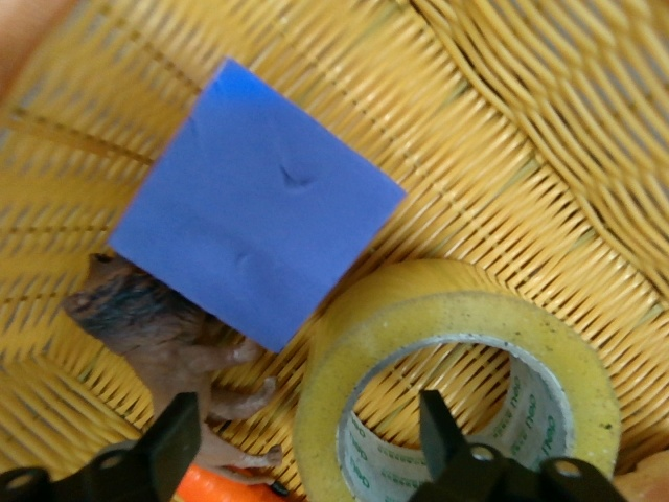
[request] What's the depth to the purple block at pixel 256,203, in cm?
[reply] It's 10.3 centimetres away.
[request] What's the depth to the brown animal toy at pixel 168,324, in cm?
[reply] It's 15.3 centimetres away.
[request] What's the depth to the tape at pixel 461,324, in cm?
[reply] It's 12.3 centimetres away.
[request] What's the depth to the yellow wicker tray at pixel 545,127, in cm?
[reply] It's 14.1 centimetres away.
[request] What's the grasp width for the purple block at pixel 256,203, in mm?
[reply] I'd estimate 55 millimetres.
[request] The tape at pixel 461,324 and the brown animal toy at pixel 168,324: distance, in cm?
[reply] The distance is about 10.6 centimetres.
